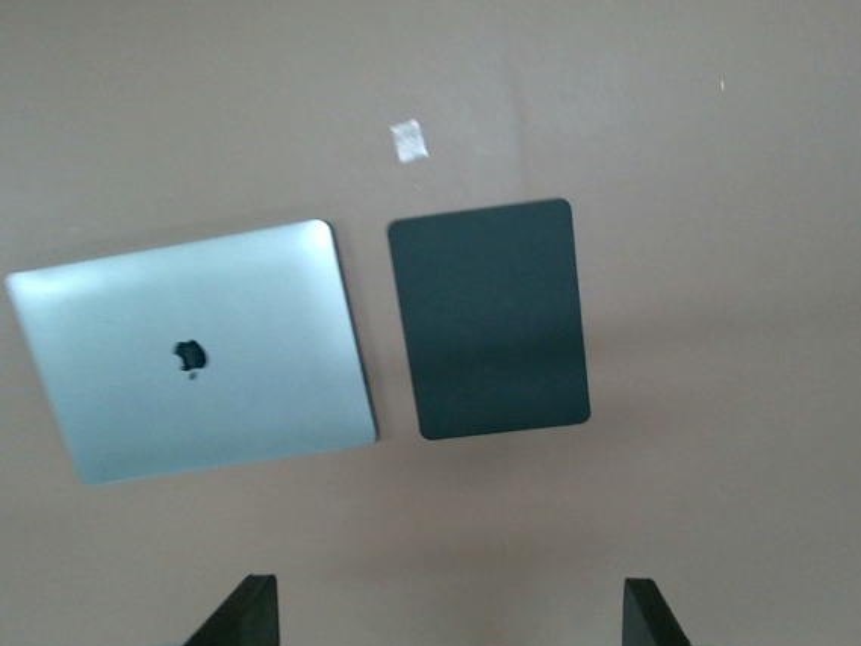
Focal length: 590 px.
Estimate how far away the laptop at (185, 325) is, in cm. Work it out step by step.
Real size ≈ 21.3 cm
Edges: (171, 246), (211, 467)
Apparent size = √((211 - 171)² + (467 - 246)²) = 225 px
Distance = focal length × real size / apparent size = 590 × 21.3 / 225 = 55.9 cm
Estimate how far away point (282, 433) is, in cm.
56.4
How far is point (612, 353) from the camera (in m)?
0.540
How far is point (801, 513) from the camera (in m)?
0.576
